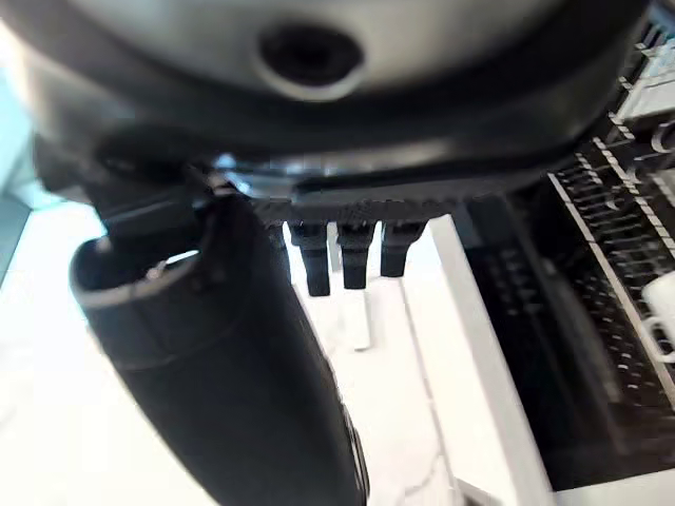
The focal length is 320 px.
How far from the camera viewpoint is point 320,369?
0.248 feet

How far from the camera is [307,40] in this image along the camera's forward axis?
0.045 m

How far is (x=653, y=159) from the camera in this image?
49.8 centimetres

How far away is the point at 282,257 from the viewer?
0.074 meters

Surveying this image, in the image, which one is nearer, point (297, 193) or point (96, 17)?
point (96, 17)

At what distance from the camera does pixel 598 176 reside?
52.4 centimetres

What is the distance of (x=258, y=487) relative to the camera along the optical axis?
2.84 inches

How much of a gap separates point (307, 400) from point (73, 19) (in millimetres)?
73

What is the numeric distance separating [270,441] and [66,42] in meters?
0.074

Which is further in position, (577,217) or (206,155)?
(577,217)

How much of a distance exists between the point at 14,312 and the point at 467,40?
4.074 feet

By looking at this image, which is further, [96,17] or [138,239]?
[138,239]

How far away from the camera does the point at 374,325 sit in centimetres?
63.7

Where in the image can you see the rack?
(621, 231)

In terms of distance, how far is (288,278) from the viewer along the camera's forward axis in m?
0.072

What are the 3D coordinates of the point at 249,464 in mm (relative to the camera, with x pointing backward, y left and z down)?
(-68, 19, 43)

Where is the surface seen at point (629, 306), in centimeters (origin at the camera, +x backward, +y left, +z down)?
(-45.1, -41.9, 5.9)

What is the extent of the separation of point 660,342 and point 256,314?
58.7 centimetres
